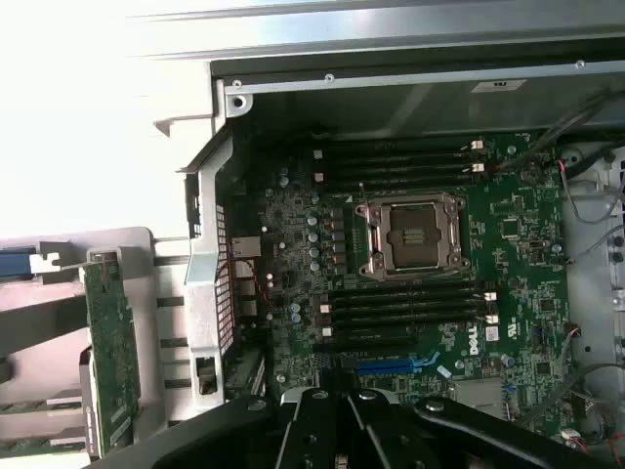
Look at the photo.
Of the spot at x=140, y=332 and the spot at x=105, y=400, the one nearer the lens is the spot at x=105, y=400.
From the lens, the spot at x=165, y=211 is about 369 millimetres away.
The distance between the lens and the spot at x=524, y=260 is 355 millimetres.
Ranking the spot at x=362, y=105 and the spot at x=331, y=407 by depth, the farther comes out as the spot at x=362, y=105.
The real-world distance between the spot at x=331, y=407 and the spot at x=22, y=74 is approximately 444 millimetres.
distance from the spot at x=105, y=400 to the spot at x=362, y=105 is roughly 296 millimetres
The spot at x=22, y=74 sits 370 millimetres from the camera.
